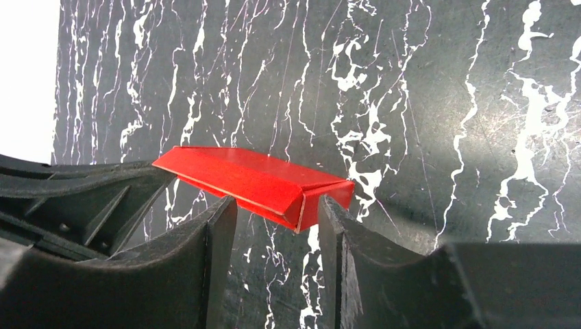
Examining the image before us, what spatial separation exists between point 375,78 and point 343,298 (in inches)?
7.68

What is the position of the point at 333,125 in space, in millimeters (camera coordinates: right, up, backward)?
(36, 35, -252)

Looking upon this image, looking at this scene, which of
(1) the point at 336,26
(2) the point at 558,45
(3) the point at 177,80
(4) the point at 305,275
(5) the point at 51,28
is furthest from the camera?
(5) the point at 51,28

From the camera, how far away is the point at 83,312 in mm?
41

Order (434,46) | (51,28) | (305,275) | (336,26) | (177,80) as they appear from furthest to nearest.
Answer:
(51,28), (177,80), (305,275), (336,26), (434,46)

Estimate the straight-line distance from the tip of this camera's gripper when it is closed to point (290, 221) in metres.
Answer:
0.030

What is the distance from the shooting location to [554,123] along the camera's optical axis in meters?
0.176

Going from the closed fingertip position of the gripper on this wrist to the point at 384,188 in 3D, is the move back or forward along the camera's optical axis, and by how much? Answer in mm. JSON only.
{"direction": "forward", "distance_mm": 82}

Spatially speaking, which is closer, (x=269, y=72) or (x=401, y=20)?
(x=401, y=20)

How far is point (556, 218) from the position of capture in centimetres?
17.7

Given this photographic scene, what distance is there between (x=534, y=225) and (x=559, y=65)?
0.318 feet

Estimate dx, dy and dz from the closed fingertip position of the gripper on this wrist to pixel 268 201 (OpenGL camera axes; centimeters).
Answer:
(-0.5, -0.2, -2.5)

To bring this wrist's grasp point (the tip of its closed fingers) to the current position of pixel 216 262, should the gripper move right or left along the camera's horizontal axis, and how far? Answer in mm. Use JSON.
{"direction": "left", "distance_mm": 18}

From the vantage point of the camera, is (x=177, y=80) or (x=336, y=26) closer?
(x=336, y=26)

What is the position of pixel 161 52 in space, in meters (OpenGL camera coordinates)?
(-0.164, 0.146, -0.373)

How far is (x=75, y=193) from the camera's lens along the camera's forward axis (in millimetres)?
193

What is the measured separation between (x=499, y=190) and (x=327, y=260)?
0.151 m

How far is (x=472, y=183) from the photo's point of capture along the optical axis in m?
0.199

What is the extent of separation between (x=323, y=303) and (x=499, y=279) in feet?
0.838

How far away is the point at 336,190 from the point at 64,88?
558 millimetres

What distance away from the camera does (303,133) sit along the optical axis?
268 mm

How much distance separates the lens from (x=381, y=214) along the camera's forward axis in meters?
0.233

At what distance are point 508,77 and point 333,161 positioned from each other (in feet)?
0.435

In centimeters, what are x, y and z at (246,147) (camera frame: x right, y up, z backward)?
(-4.5, 2.1, -30.3)

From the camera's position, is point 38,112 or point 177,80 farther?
point 38,112

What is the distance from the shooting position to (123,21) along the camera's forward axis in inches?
16.42

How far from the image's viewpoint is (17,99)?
20.83 inches
